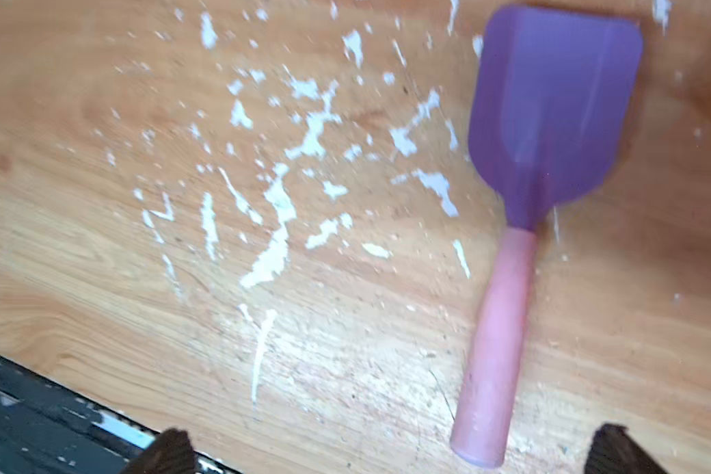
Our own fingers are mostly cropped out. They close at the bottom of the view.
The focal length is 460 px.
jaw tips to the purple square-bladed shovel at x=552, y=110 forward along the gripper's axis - 16.3 cm.
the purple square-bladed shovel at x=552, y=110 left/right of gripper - Right.
